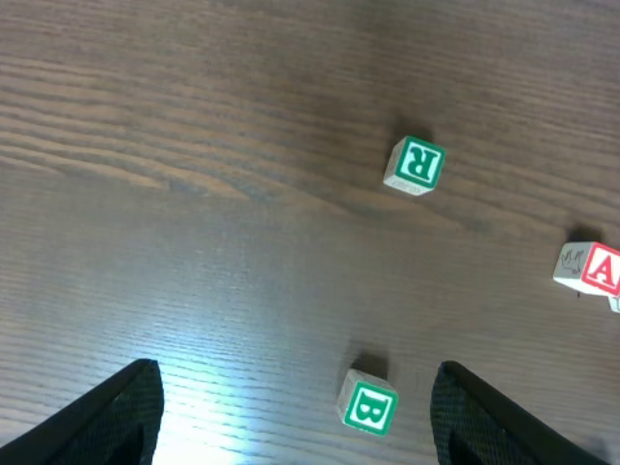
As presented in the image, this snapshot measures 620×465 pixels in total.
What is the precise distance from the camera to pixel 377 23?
1.050 feet

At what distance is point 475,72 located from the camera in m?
0.325

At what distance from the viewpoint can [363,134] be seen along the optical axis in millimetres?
314

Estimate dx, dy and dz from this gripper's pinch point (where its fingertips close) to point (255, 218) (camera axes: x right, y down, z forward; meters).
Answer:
(-0.035, -0.044, 0.208)

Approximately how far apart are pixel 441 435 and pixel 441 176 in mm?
253

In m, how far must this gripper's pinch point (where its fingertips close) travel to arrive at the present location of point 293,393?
0.220

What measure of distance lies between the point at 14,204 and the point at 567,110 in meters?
0.418

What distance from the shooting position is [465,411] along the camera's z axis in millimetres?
78

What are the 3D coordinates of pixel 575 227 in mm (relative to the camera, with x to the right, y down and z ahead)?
(202, -3, 326)

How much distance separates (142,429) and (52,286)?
25.1cm

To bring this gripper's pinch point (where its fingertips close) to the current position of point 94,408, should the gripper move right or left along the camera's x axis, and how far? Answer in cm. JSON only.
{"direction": "left", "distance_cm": 3.1}

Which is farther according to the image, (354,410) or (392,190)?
(392,190)

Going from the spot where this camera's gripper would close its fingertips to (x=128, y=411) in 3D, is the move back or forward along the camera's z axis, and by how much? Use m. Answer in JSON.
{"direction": "back", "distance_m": 0.019}

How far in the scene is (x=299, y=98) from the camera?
0.311 m

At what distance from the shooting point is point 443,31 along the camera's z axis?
32.5 centimetres

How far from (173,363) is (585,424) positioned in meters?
0.307

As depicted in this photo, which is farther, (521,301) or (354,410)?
(521,301)

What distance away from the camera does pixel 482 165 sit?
321 millimetres

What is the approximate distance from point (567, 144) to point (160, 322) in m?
0.333

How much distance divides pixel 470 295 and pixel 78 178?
0.298m

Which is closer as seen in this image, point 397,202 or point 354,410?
point 354,410

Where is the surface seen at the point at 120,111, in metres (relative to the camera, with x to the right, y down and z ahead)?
(-0.138, -0.088, 0.298)

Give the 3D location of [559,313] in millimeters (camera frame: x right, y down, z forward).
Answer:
(188, 61, 321)

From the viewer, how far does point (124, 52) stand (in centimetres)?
30.1

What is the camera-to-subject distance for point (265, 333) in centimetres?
30.0
